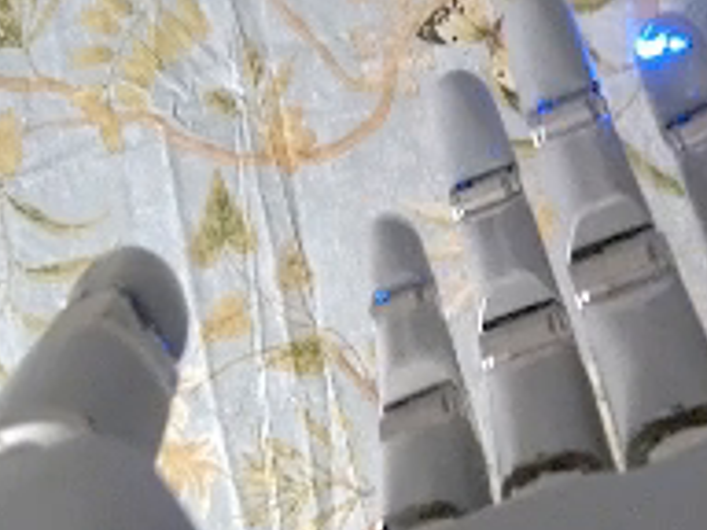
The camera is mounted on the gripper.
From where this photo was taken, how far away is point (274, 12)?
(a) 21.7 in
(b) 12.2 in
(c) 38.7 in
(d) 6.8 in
(a) 21.7 in
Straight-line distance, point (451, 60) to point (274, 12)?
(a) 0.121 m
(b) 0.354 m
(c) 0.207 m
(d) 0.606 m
(a) 0.121 m
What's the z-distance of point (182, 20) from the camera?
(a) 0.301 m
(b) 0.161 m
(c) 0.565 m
(c) 0.565 m
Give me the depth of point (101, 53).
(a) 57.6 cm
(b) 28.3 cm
(a) 57.6 cm
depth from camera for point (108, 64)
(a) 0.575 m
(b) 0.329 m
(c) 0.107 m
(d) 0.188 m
(a) 0.575 m
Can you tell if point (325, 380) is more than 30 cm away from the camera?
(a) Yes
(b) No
(a) Yes
